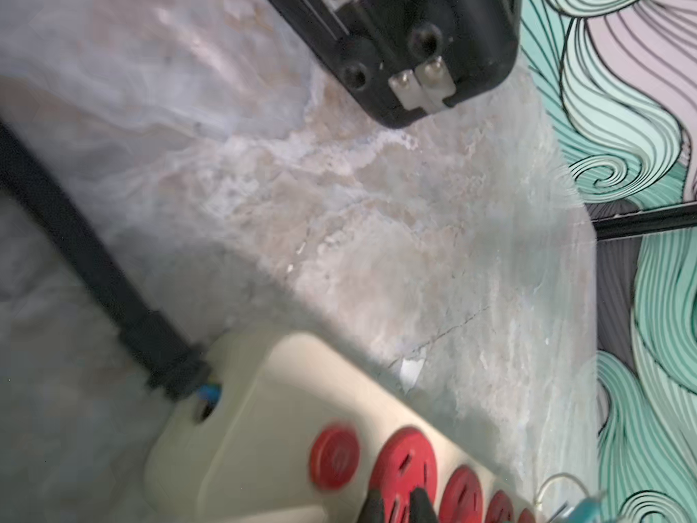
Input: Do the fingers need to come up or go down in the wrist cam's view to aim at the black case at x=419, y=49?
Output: Up.
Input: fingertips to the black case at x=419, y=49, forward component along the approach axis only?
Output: 7.3 cm.
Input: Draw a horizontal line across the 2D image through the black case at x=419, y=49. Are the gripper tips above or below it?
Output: Below.
